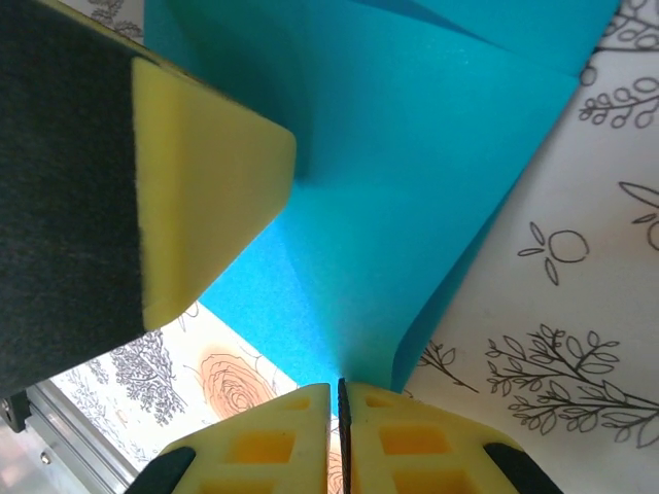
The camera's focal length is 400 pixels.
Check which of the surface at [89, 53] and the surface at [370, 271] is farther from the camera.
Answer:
surface at [370, 271]
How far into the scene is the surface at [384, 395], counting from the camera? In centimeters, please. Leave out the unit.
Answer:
8.1
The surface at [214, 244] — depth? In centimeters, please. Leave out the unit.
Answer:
6.1
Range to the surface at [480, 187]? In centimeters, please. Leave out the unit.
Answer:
6.8
